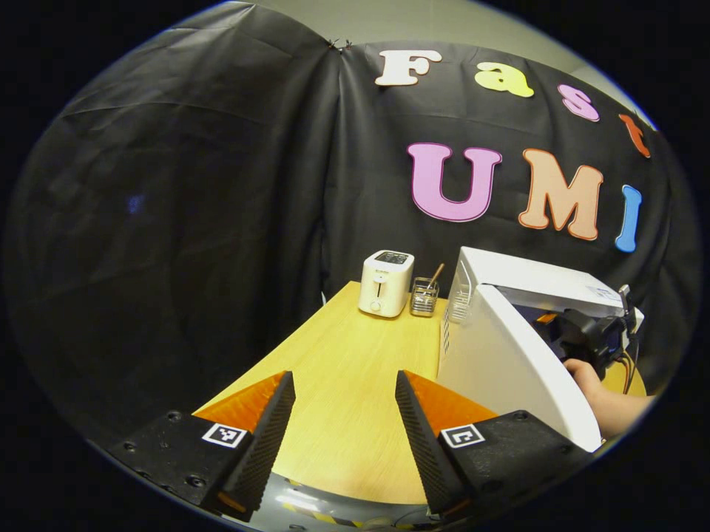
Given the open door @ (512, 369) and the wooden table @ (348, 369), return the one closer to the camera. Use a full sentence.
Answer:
The nearer to the camera, of the open door @ (512, 369) and the wooden table @ (348, 369), is the open door.
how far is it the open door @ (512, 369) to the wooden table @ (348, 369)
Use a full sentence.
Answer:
The Euclidean distance from the open door @ (512, 369) to the wooden table @ (348, 369) measures 309 mm.
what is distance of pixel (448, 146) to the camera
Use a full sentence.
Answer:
The distance between the lens and pixel (448, 146) is 649 mm.
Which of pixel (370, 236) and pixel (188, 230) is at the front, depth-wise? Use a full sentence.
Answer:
Looking at pixel (370, 236) and pixel (188, 230), what sits nearer the lens is pixel (188, 230).
